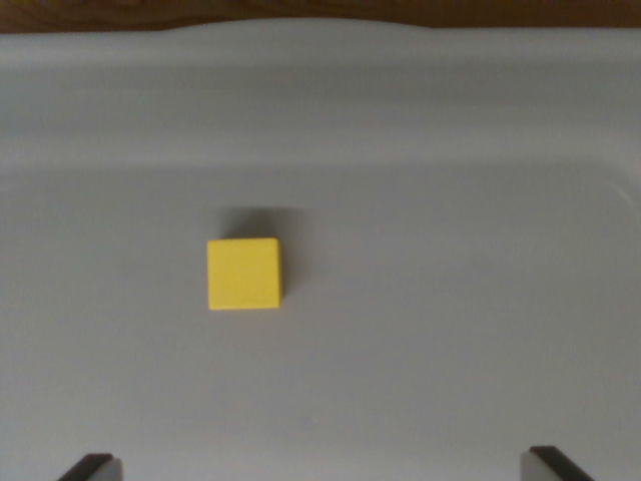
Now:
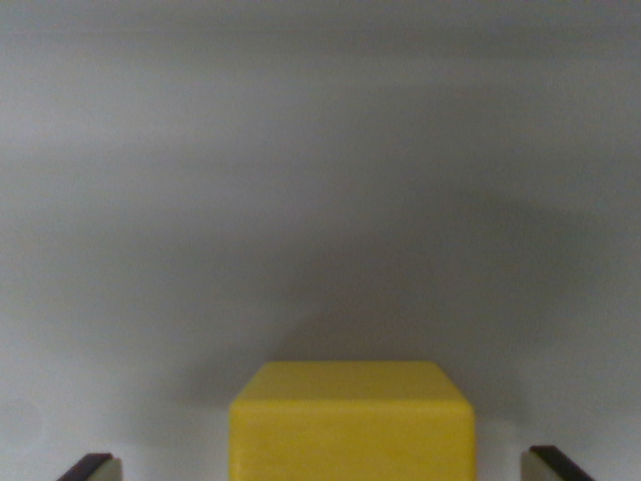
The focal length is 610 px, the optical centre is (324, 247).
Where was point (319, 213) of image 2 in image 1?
[236, 189]
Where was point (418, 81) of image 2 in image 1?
[269, 142]
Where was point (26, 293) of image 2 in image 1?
[130, 220]
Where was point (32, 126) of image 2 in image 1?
[131, 160]
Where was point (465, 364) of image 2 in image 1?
[288, 241]
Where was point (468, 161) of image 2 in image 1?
[287, 170]
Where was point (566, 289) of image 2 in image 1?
[322, 213]
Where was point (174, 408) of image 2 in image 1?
[186, 260]
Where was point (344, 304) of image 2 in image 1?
[245, 221]
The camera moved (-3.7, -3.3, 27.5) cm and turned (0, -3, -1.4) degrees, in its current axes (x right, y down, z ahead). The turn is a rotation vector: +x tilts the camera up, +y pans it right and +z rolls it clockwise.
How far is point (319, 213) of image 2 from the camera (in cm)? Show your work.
Same point in image 1: (236, 189)
Lens distortion: small
Corrected for the turn = (236, 189) rotated by (0, 3, 1.4) degrees = (270, 188)
Parallax in x = 270 - 319 = -49 px
Pixels from centre = 270 - 324 = -54 px
Depth = (focal length · move right - pixels from centre · move ahead) / parallax = (610 · (-3.7) - (-54) · 27.5) / (-49) = (-2257 - (-1485)) / (-49) = -772 / (-49) = 15.8 cm
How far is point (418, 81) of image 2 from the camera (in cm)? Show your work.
Same point in image 1: (269, 142)
Lens distortion: small
Corrected for the turn = (269, 142) rotated by (0, 3, 1.4) degrees = (304, 141)
Parallax in x = 304 - 418 = -114 px
Pixels from centre = 304 - 324 = -20 px
Depth = (focal length · move right - pixels from centre · move ahead) / parallax = (610 · (-3.7) - (-20) · 27.5) / (-114) = (-2257 - (-550)) / (-114) = -1707 / (-114) = 15.0 cm
